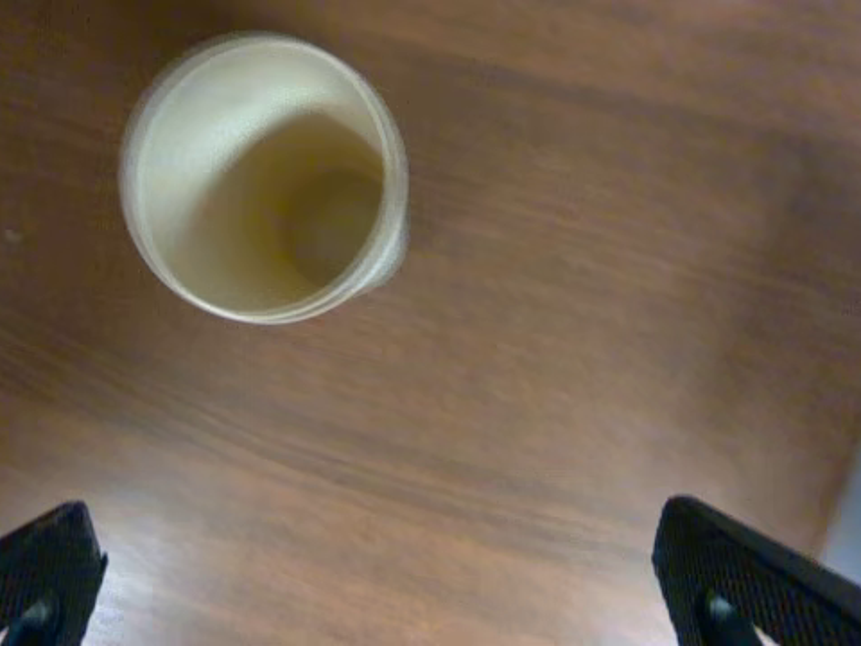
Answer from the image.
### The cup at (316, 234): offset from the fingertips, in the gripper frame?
0.041m left, 0.036m down, 0.276m forward

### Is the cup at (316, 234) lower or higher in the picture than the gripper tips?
Higher

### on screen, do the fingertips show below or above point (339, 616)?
Above

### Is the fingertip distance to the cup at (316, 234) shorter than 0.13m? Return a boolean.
False

